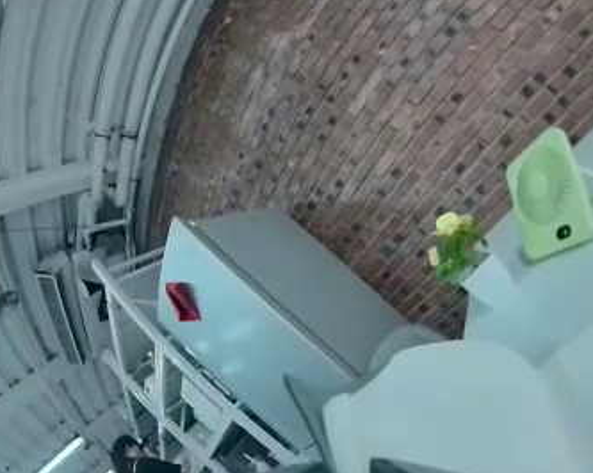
Q: Now determine: the spot at pixel (193,152) or the spot at pixel (182,255), which is farther from the camera?
A: I'd go with the spot at pixel (193,152).
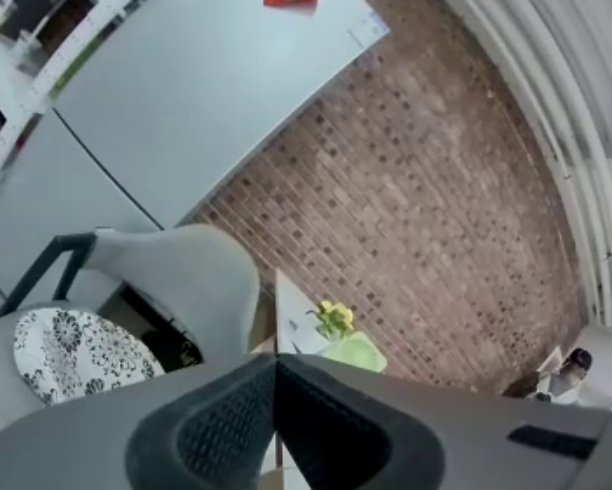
Q: Now determine: the spot at pixel (108,14) or the spot at pixel (28,190), which is farther from the camera?
A: I'd go with the spot at pixel (28,190).
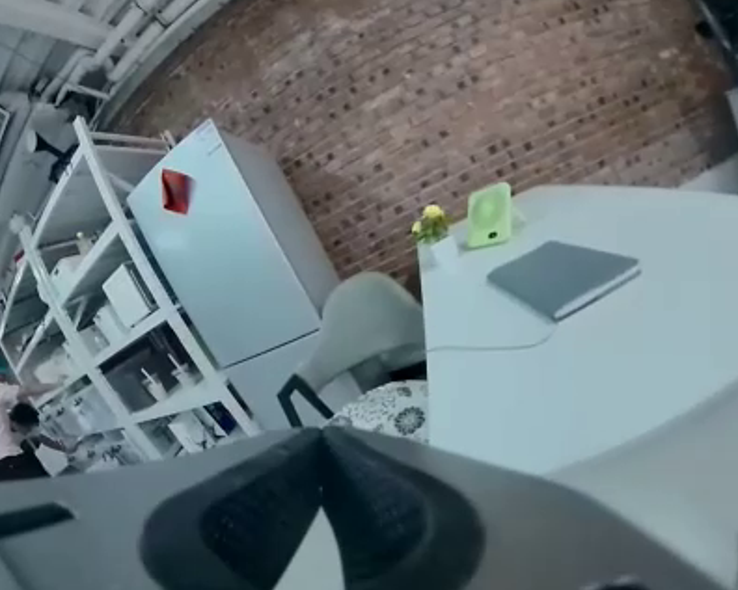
Q: Now determine: the spot at pixel (552,469) or the spot at pixel (103,99), which is farther from the camera?
A: I'd go with the spot at pixel (103,99).
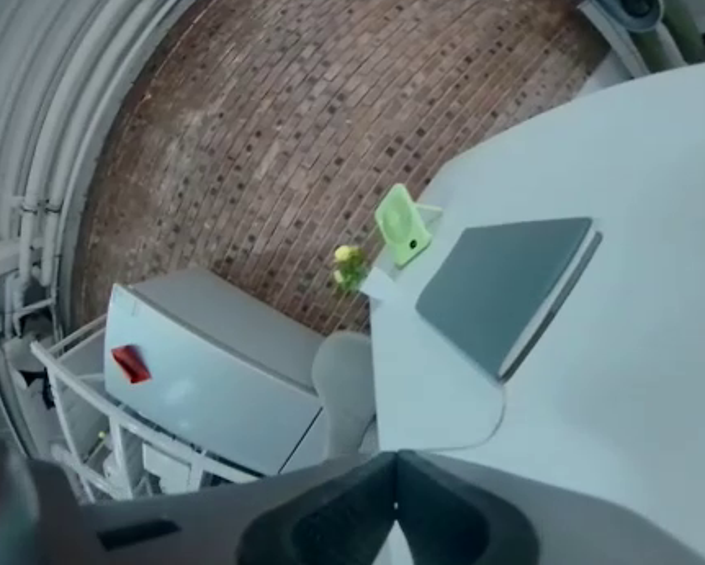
Q: Now determine: the spot at pixel (290,372) or the spot at pixel (445,126), which is farther from the camera?
A: I'd go with the spot at pixel (445,126).
